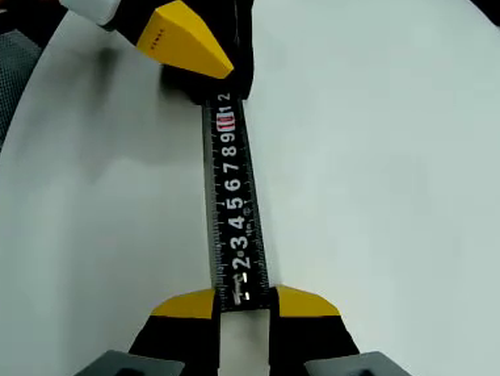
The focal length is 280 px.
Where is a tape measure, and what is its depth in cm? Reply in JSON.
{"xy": [240, 276], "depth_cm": 10.8}
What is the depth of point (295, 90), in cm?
18.9
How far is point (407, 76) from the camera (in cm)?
18.7
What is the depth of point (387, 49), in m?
0.205
